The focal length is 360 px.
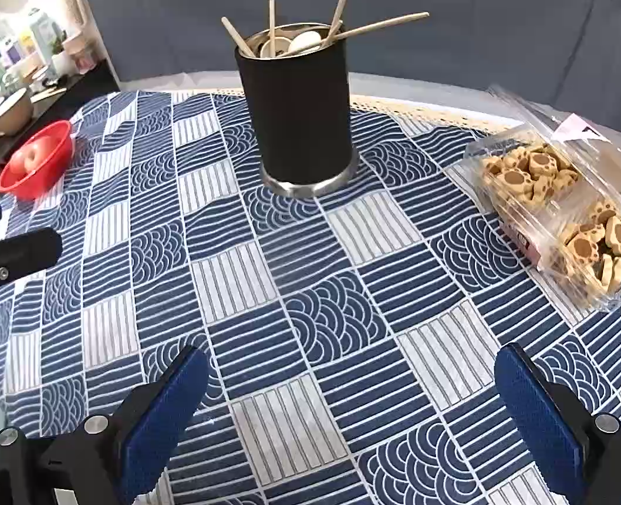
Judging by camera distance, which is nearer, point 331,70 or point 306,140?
point 331,70

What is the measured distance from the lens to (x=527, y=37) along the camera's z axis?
0.359m

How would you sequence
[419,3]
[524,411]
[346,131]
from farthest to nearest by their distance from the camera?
[419,3] → [346,131] → [524,411]

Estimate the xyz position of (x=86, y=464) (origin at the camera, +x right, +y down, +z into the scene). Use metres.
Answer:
(-0.049, 0.045, 0.056)

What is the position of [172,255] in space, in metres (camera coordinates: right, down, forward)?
(-0.148, 0.004, 0.367)

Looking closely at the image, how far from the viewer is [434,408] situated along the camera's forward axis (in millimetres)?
242

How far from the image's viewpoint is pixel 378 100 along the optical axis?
0.486 metres

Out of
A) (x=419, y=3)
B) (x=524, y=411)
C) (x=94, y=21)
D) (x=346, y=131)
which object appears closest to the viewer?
(x=524, y=411)

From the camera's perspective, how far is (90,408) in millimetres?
276

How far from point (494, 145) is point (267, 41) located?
0.291m

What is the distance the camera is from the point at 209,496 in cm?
22.5

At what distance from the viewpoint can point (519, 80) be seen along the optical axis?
41.7cm

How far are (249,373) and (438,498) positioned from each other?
0.580ft

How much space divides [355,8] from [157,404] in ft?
1.755

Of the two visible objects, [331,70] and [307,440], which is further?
[331,70]

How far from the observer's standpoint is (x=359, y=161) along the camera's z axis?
41.4 centimetres

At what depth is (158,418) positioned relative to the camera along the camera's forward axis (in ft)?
0.267

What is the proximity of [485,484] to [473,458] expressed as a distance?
24 millimetres

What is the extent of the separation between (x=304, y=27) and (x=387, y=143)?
6.77 inches

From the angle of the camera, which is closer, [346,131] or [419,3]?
[346,131]

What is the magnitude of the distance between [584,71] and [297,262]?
0.470 metres

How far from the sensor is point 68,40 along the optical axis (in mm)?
591

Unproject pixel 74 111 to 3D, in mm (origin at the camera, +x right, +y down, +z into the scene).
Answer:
(-551, -314, 654)
